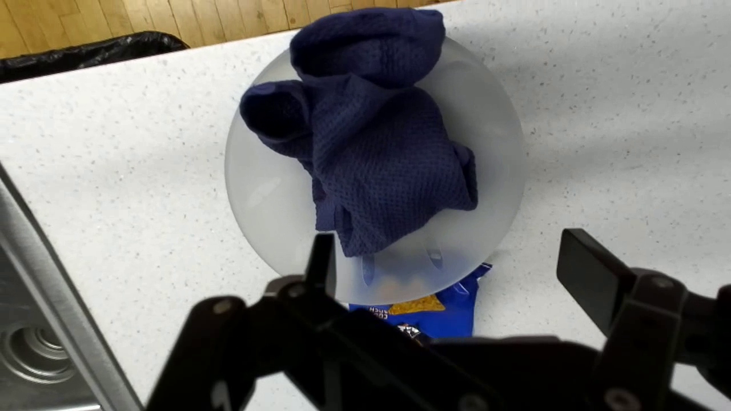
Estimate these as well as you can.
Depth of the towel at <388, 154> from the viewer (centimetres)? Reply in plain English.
The depth is 30.4cm.

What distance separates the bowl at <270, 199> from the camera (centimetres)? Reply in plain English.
Estimated at 31.8cm.

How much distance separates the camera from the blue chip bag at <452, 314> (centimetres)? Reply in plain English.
The camera is 38.1cm from the blue chip bag at <452, 314>.

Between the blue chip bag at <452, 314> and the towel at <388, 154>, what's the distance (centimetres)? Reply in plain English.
It comes to 16.8cm.

